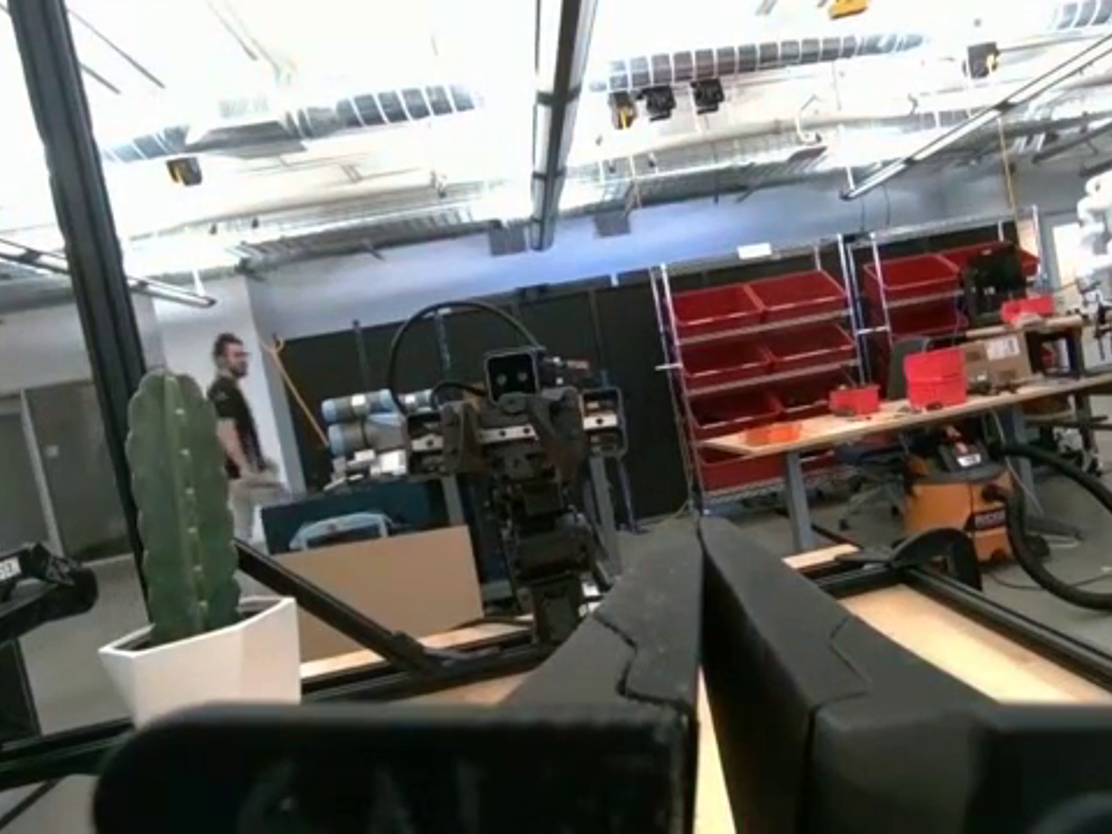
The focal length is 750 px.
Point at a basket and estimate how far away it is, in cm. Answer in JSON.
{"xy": [934, 367], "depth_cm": 344.8}
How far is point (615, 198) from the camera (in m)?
5.243
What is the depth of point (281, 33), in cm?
339.9
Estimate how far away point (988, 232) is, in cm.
522.8
